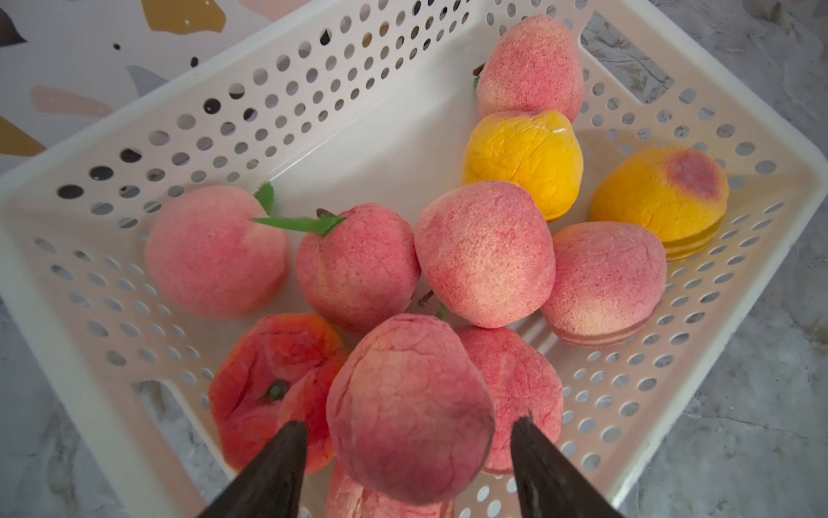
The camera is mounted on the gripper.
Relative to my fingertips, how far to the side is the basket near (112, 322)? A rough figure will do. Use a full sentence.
The lateral shift required before the jaws line up with the basket near (112, 322) is 15 cm to the left.
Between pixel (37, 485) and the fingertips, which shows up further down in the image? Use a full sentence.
In the image, pixel (37, 485) appears further down.
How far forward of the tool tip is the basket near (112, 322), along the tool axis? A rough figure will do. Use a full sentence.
Only counting the approach direction, the basket near (112, 322) is forward of the fingertip plane by 5 cm.
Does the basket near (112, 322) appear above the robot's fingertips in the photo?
Yes.
